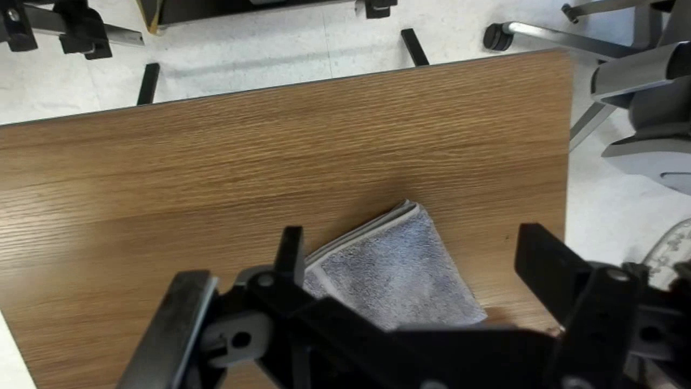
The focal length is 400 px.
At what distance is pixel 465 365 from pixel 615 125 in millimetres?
1191

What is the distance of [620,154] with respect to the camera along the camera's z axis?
2.404 ft

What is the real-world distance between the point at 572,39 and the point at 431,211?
732mm

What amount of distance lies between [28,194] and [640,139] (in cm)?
87.2

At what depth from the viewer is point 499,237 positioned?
0.45 metres

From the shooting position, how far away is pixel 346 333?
85 mm

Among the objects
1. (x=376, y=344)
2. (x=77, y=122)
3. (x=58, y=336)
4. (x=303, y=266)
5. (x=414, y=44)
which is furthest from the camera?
(x=414, y=44)

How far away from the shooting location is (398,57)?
100.8 cm

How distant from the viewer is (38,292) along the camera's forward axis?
1.398 ft

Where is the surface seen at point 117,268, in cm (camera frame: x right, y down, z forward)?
(-24.7, 7.7, 42.6)

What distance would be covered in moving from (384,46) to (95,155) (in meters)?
0.78

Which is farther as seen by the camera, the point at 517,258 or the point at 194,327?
the point at 517,258

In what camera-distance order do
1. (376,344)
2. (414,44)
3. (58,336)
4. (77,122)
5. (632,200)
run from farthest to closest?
1. (632,200)
2. (414,44)
3. (58,336)
4. (77,122)
5. (376,344)

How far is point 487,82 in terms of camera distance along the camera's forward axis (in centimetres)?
39.0

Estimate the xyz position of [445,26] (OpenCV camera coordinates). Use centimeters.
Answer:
(24.3, -42.3, 98.9)

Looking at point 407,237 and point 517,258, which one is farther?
point 407,237

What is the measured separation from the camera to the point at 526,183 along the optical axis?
0.43 meters

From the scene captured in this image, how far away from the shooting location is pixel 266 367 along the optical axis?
11.1 centimetres

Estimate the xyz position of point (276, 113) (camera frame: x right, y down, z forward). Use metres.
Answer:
(-0.070, -0.081, 0.387)

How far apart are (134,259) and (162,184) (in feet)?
0.30

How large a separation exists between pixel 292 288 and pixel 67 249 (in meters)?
0.41

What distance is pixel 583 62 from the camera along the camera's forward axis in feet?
3.25
